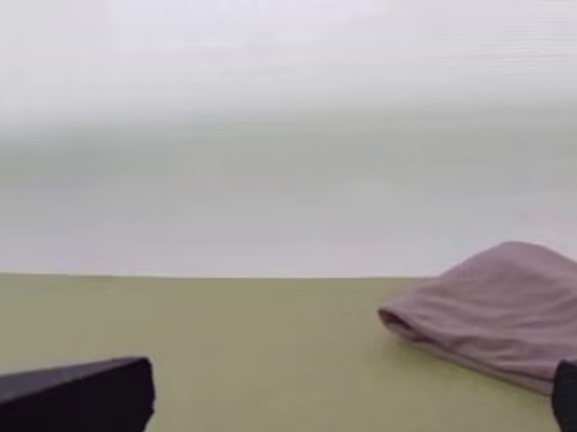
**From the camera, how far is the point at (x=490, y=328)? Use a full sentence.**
From the lens, the point at (x=490, y=328) is about 40.7 cm away.

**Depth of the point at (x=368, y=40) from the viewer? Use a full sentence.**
The image puts the point at (x=368, y=40) at a depth of 58.4 cm.

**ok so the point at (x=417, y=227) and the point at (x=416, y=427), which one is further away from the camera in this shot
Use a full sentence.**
Seen from the camera, of the point at (x=417, y=227) and the point at (x=416, y=427) the further one is the point at (x=417, y=227).

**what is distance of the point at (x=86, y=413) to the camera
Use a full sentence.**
Along the camera's viewing axis, the point at (x=86, y=413) is 8.6 cm out.

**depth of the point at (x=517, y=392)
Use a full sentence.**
From the viewpoint of this photo, the point at (x=517, y=392) is 36.1 cm away.

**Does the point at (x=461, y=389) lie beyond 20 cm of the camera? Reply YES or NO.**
YES

